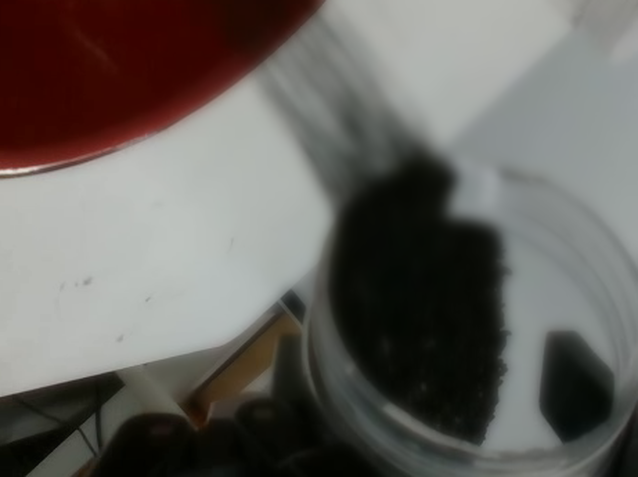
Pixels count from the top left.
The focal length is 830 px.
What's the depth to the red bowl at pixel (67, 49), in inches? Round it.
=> 9
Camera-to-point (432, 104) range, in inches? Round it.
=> 26
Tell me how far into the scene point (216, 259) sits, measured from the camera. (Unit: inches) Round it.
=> 24
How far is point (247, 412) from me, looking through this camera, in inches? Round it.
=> 6
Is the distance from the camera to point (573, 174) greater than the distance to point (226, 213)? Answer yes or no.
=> Yes
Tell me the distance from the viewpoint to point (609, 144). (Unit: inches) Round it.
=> 39
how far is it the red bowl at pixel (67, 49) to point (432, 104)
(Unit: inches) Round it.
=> 19
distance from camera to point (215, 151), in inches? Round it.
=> 18
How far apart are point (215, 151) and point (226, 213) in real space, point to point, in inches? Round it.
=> 4
